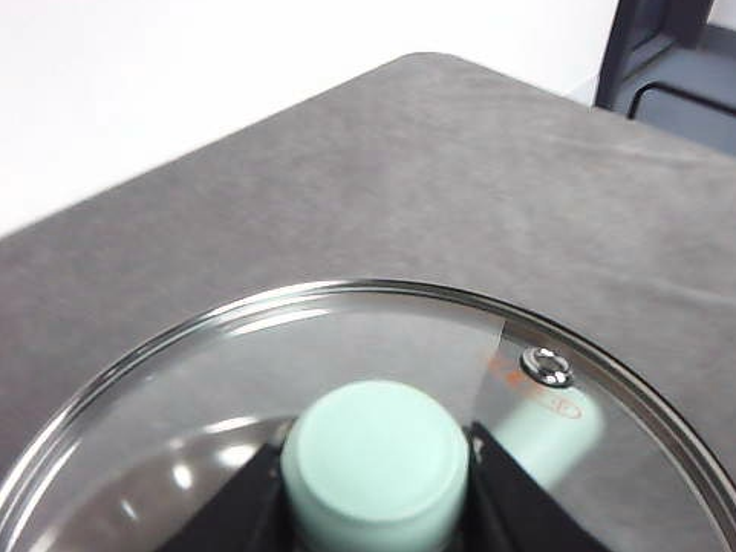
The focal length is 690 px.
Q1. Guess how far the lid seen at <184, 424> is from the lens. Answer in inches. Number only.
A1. 6.9

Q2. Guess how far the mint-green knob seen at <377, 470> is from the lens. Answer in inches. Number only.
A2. 4.1

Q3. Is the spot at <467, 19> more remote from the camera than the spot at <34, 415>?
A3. yes

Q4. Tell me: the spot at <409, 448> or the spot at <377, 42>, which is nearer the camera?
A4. spot at <409, 448>

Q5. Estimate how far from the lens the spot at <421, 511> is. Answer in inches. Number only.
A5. 3.9

